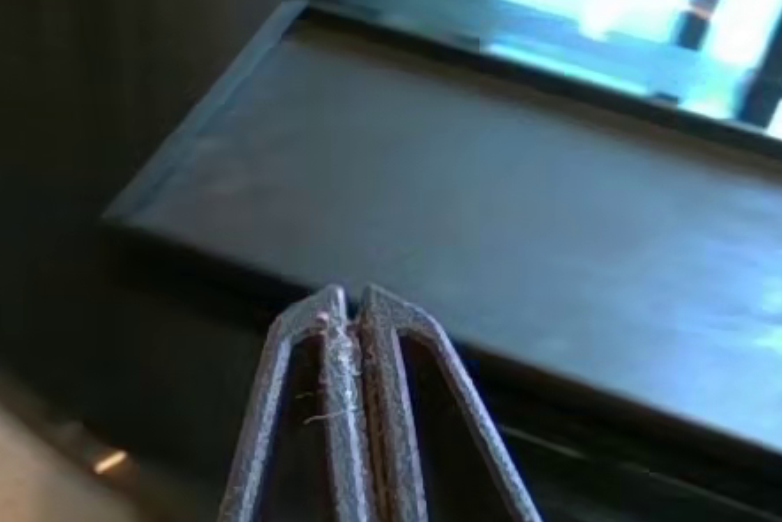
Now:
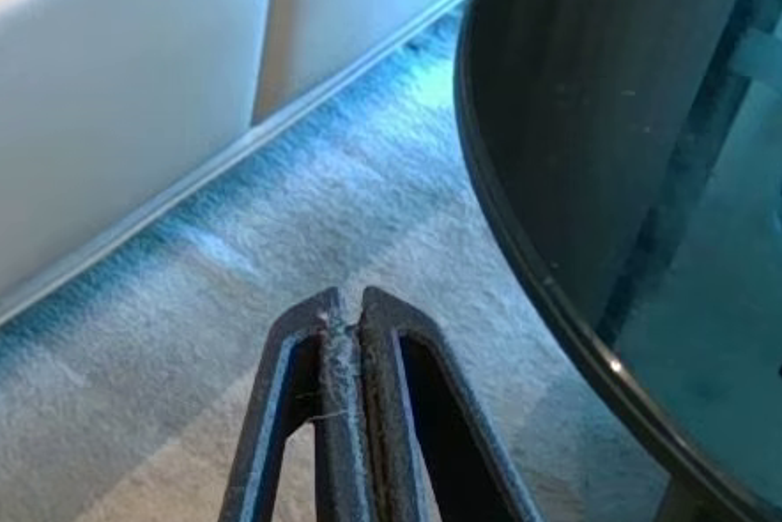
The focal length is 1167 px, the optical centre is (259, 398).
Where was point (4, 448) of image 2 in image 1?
out of view
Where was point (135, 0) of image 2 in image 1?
out of view
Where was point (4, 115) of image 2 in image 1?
out of view
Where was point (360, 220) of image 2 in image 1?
out of view
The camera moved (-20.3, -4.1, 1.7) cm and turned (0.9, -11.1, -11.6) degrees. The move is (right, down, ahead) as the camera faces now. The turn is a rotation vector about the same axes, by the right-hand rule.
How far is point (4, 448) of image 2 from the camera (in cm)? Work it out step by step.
Match in image 1: out of view, so can't triangulate
Estimated depth: about 105.2 cm
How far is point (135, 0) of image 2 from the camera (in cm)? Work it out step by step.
Match in image 1: out of view, so can't triangulate
Estimated depth: about 88.0 cm
